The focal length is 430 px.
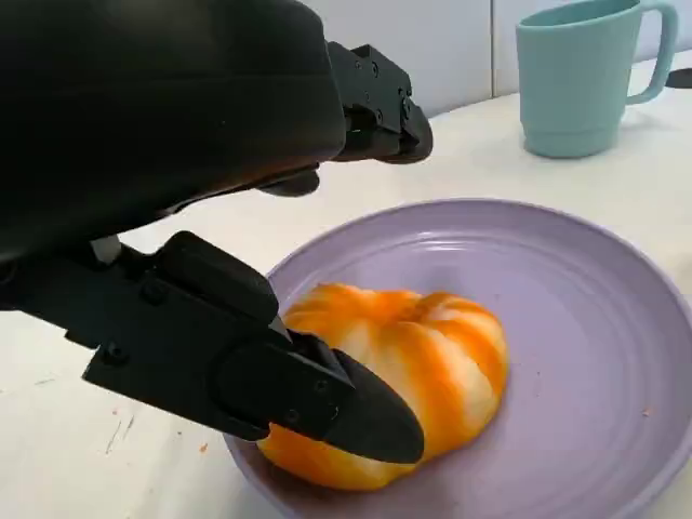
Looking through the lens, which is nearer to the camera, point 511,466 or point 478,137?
point 511,466

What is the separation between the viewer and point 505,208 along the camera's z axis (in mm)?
251

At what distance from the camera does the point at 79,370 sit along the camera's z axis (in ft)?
0.85

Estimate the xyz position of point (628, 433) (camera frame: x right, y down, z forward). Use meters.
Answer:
(0.098, 0.061, 0.148)

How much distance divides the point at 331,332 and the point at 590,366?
4.35 inches

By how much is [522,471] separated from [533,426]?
0.02 metres

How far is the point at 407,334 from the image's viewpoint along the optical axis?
6.12 inches

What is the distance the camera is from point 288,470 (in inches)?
5.97

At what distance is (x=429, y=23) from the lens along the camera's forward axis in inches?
16.41

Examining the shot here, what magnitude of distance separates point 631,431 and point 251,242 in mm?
273

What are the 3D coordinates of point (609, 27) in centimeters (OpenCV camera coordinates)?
(16.5, -15.0, 27.0)

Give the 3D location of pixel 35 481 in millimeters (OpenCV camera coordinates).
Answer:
(-152, 106, 202)

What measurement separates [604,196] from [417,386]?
0.722ft

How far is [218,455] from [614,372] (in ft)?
0.57

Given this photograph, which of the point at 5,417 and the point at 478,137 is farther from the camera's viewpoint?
the point at 478,137

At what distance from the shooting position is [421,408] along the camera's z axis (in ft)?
0.48

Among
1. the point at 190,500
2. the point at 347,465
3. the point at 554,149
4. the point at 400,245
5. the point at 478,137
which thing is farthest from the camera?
the point at 478,137

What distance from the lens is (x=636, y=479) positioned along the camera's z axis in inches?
5.02

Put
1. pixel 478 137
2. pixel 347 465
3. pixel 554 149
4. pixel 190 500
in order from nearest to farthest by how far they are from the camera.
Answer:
pixel 347 465
pixel 190 500
pixel 554 149
pixel 478 137

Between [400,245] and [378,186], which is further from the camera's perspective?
[378,186]

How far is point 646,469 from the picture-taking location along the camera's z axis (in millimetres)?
128

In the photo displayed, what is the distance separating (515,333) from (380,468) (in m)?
0.10

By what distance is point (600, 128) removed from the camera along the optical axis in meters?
0.32
